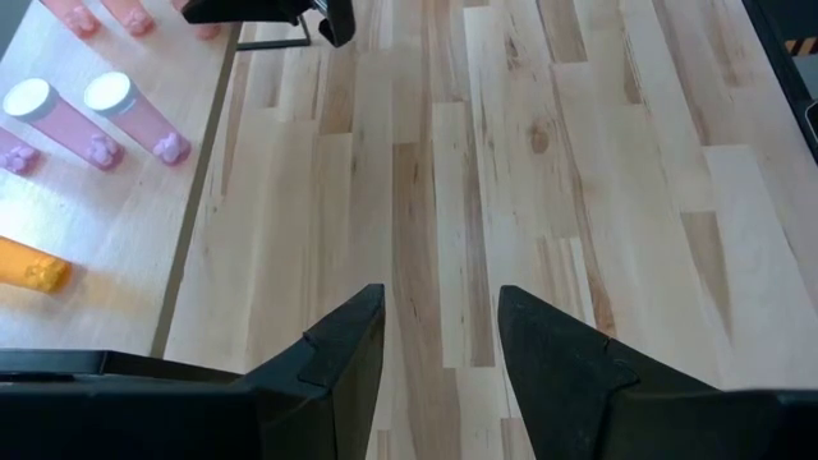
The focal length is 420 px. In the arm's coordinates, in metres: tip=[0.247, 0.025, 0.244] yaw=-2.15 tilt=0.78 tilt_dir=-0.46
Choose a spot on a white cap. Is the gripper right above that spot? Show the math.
White cap: at (30, 102)
Going straight down, the gripper lands at: (460, 382)
Offset right in the image ≈ -0.229 m
Offset up in the image ≈ 0.131 m
Image right, in the arm's axes = (cos(yaw), sin(yaw)) = (cos(-2.15), sin(-2.15)) = (-0.547, -0.837)
Image up, in the arm's axes = (-sin(yaw), cos(yaw)) = (0.837, -0.547)
Move = offset right × image right + offset up × image up = -0.229 × (-0.547, -0.837) + 0.131 × (0.837, -0.547) = (0.235, 0.120) m
Goal = tip + move = (0.247, 0.025) + (0.235, 0.120) = (0.482, 0.145) m
Distance to move = √(0.235² + 0.120²) = 0.264 m
Lined up (within 0.02 m)? 0.264 ≥ 0.02, so no
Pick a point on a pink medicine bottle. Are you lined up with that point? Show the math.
Pink medicine bottle: at (21, 159)
Going straight down, the gripper lands at: (460, 382)
Offset right in the image ≈ -0.285 m
Offset up in the image ≈ 0.130 m
Image right, in the arm's axes = (cos(yaw), sin(yaw)) = (cos(-2.15), sin(-2.15)) = (-0.547, -0.837)
Image up, in the arm's axes = (-sin(yaw), cos(yaw)) = (0.837, -0.547)
Move = offset right × image right + offset up × image up = -0.285 × (-0.547, -0.837) + 0.130 × (0.837, -0.547) = (0.265, 0.167) m
Goal = tip + move = (0.247, 0.025) + (0.265, 0.167) = (0.512, 0.192) m
Distance to move = √(0.265² + 0.167²) = 0.313 m
Lined up (within 0.02 m)? 0.313 ≥ 0.02, so no
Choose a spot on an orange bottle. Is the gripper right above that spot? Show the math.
Orange bottle: at (32, 270)
Going straight down, the gripper lands at: (460, 382)
Offset right in the image ≈ -0.261 m
Offset up in the image ≈ 0.055 m
Image right, in the arm's axes = (cos(yaw), sin(yaw)) = (cos(-2.15), sin(-2.15)) = (-0.547, -0.837)
Image up, in the arm's axes = (-sin(yaw), cos(yaw)) = (0.837, -0.547)
Move = offset right × image right + offset up × image up = -0.261 × (-0.547, -0.837) + 0.055 × (0.837, -0.547) = (0.189, 0.188) m
Goal = tip + move = (0.247, 0.025) + (0.189, 0.188) = (0.436, 0.213) m
Distance to move = √(0.189² + 0.188²) = 0.267 m
Lined up (within 0.02 m)? 0.267 ≥ 0.02, so no
